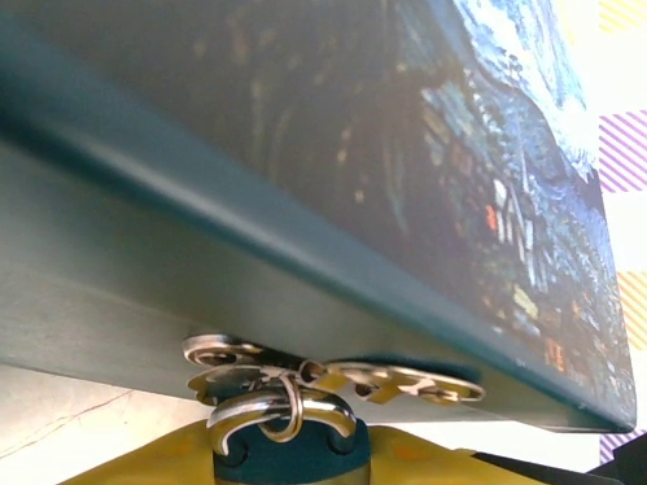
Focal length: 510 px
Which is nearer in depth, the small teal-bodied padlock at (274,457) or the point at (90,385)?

Looks like the small teal-bodied padlock at (274,457).

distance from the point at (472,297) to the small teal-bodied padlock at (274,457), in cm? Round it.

Around 4 centimetres, point to point.

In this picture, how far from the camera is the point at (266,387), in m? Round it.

It's about 0.07 metres away.

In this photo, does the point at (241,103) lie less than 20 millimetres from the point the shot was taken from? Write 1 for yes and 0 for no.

0

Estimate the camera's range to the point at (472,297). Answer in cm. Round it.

The point at (472,297) sits about 7 centimetres away.

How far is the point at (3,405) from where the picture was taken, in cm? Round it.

About 10 centimetres from the camera.

